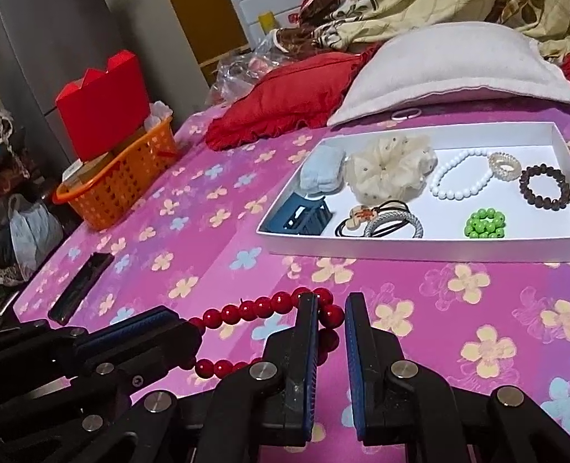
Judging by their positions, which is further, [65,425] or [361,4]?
[361,4]

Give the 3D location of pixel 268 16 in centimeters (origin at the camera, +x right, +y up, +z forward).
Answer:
(-8.9, 86.3, 118.3)

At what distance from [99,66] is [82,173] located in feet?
3.293

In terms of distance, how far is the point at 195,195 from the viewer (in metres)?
0.599

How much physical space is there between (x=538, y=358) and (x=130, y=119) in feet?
2.511

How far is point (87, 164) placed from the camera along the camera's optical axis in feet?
2.092

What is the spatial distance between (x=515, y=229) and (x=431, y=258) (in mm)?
91

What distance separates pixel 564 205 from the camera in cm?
25.1

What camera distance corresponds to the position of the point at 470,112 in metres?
0.466

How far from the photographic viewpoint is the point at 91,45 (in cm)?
120.3

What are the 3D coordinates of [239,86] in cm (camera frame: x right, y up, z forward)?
(-15.4, 45.7, 100.9)

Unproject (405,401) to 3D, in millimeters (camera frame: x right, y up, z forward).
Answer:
(28, -42, 71)

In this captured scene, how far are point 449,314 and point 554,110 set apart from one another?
38.0 cm

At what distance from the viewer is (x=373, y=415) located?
0.069 meters

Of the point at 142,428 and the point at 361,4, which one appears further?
the point at 361,4

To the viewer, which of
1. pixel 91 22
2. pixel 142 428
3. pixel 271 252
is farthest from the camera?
pixel 91 22

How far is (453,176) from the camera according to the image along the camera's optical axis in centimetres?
36.1

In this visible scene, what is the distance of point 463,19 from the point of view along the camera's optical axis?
2.277 feet

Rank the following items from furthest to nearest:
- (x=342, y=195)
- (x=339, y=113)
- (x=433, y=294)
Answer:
(x=339, y=113)
(x=342, y=195)
(x=433, y=294)

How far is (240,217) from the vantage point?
0.483 metres

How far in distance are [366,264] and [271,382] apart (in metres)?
0.257

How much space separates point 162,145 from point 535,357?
2.477 ft

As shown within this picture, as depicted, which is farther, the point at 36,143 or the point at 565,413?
the point at 36,143
